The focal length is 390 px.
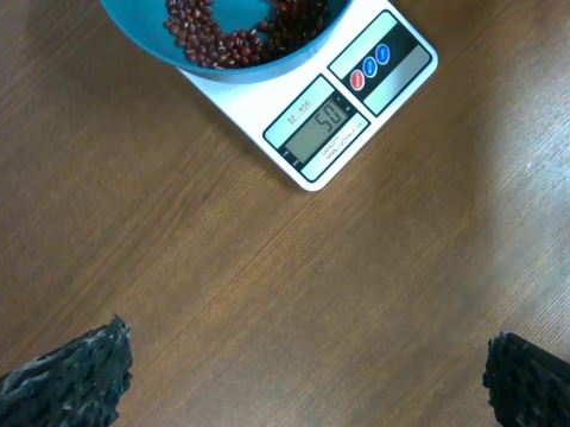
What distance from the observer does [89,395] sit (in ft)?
0.272

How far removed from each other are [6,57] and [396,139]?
0.338m

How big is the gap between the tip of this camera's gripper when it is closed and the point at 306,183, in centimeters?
21.5

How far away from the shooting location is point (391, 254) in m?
0.310

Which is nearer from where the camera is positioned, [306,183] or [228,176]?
[306,183]

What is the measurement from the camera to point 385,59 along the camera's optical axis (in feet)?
0.979

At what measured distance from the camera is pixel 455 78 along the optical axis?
0.312 m

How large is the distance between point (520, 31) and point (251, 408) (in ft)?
1.266

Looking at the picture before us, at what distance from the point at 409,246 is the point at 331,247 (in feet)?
0.207

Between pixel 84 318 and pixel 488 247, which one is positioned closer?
pixel 488 247

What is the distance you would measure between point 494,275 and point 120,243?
12.15 inches

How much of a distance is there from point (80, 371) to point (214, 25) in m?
0.270

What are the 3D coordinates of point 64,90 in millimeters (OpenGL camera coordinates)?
(-185, 104, -340)

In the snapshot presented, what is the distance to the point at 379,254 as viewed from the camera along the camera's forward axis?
31.0 centimetres

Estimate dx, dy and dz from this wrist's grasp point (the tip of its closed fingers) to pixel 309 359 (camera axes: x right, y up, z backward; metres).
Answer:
(0.014, -0.085, -0.216)

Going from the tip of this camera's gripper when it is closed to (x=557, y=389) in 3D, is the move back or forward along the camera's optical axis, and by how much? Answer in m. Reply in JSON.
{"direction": "back", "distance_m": 0.026}

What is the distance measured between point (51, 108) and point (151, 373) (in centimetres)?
23.6

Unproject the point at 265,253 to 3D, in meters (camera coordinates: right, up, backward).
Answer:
(-0.015, -0.033, -0.318)

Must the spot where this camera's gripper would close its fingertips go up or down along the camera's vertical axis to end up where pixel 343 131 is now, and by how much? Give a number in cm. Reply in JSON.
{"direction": "up", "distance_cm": 9.9}

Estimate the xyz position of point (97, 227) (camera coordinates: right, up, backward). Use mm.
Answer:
(-154, -11, -331)

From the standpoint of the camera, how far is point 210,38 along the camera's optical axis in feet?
0.941

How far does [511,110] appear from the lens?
1.007 ft

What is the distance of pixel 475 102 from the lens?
310 millimetres

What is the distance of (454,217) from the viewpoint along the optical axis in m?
0.307
